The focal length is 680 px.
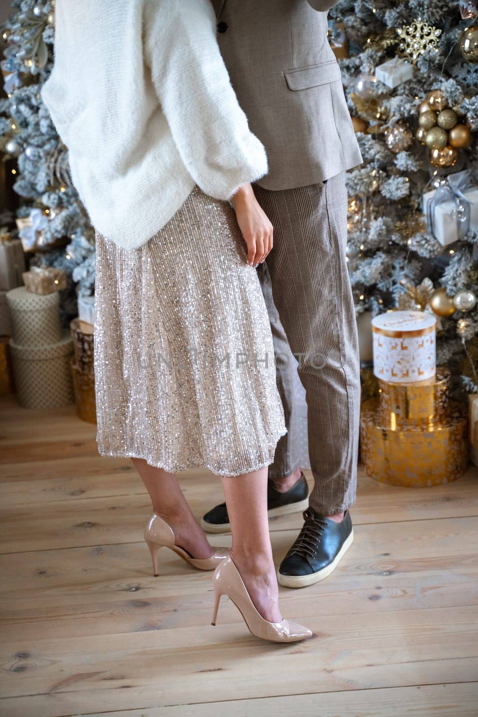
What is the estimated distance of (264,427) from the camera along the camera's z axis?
1093 millimetres

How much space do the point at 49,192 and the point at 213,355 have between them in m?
1.47

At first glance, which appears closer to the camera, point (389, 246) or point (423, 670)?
point (423, 670)

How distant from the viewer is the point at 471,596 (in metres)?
1.26

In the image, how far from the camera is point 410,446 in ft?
5.45

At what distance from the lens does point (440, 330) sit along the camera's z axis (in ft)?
5.94

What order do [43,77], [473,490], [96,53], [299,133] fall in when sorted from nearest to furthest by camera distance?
[96,53], [299,133], [473,490], [43,77]

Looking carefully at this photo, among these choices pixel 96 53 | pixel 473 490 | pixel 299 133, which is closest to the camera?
pixel 96 53

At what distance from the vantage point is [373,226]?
1.75 metres

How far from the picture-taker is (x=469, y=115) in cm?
159

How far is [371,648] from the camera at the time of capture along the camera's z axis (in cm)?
115

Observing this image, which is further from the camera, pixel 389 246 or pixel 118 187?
pixel 389 246

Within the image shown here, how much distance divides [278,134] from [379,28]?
0.77 meters

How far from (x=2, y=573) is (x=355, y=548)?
75 centimetres

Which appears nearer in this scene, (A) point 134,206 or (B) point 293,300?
(A) point 134,206

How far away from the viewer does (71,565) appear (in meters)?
1.46

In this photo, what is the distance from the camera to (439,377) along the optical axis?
1692mm

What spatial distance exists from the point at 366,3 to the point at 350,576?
1.34 metres

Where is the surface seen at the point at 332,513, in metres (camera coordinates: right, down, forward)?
(0.19, 0.32, 1.41)

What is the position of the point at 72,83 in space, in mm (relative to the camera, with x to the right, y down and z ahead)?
(-250, -412, 1023)

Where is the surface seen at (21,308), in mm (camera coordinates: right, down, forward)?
(-727, -166, 2287)

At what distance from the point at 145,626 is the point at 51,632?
172 mm

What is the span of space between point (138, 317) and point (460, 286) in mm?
935
